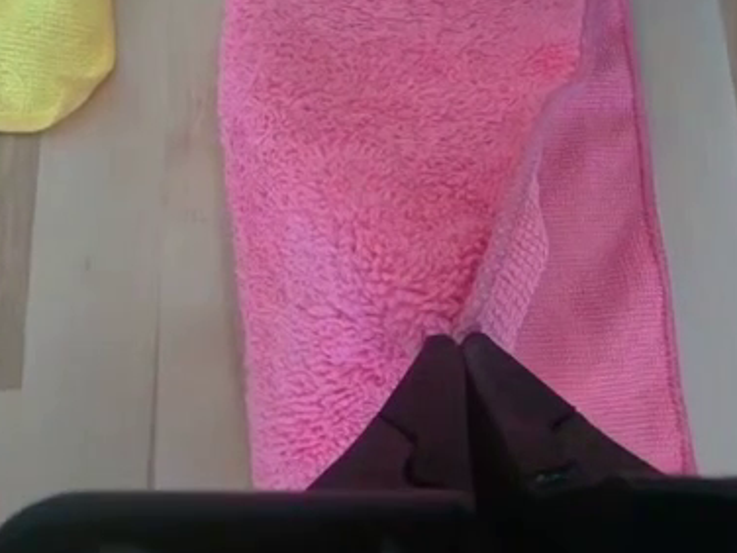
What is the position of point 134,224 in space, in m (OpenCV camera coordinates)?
(-0.081, -0.018, 0.222)

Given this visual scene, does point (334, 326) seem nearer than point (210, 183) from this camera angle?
Yes

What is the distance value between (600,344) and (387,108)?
0.11m

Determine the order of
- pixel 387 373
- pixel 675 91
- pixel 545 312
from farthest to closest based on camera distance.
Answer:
1. pixel 675 91
2. pixel 545 312
3. pixel 387 373

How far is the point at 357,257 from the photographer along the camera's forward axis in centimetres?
18.6

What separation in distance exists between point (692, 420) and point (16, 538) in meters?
0.23

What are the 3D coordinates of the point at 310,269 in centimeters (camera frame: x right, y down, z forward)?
(-1.7, -0.2, 18.7)

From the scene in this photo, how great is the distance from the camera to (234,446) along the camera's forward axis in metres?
0.21

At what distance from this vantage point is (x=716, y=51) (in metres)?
0.25

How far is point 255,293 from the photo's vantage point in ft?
0.63

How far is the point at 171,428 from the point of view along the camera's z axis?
0.691 feet

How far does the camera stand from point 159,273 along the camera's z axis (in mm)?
219

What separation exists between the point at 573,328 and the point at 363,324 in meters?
0.08

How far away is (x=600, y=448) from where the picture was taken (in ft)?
0.22

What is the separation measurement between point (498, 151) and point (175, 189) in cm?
11.2

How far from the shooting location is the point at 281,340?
0.611 feet

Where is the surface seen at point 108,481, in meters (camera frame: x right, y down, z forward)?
(-0.082, 0.065, 0.206)

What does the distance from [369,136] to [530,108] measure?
5.6cm

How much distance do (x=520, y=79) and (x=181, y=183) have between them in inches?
4.86

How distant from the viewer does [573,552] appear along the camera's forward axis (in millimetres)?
53

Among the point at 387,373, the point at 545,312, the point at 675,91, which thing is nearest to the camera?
the point at 387,373

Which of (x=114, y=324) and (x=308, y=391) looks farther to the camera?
(x=114, y=324)

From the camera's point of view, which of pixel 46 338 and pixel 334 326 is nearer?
pixel 334 326
